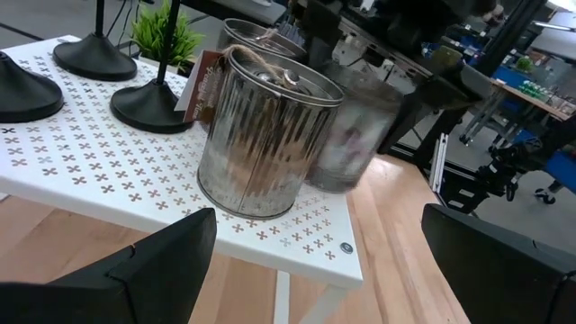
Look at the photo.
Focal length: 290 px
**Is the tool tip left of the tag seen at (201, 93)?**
no

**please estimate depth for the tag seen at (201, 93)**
18.8 cm

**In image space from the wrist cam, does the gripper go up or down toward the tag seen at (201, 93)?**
up

